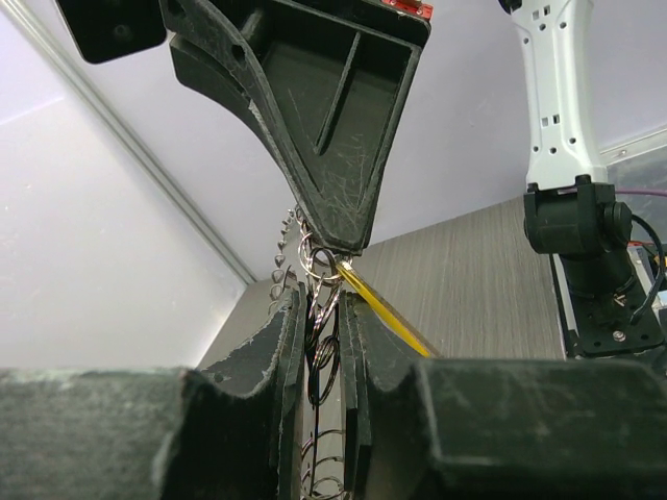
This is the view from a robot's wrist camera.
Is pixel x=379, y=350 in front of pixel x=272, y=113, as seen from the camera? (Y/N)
Y

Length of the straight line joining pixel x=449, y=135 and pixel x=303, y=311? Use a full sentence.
A straight line from pixel x=449, y=135 to pixel x=303, y=311 would be 653 mm long.

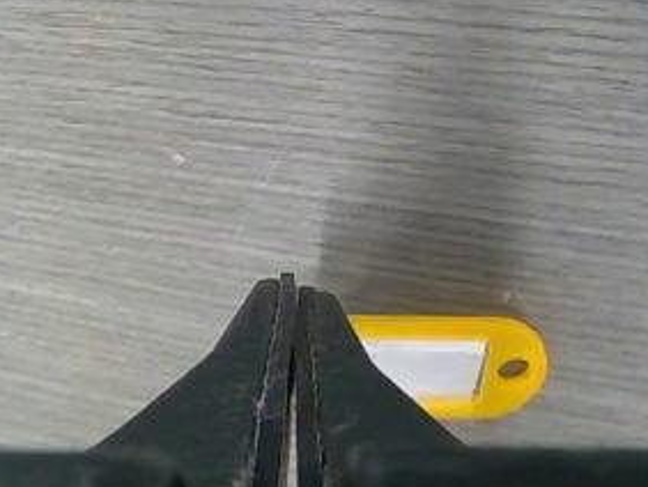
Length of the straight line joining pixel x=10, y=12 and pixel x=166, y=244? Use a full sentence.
A straight line from pixel x=10, y=12 to pixel x=166, y=244 would be 59 mm long.

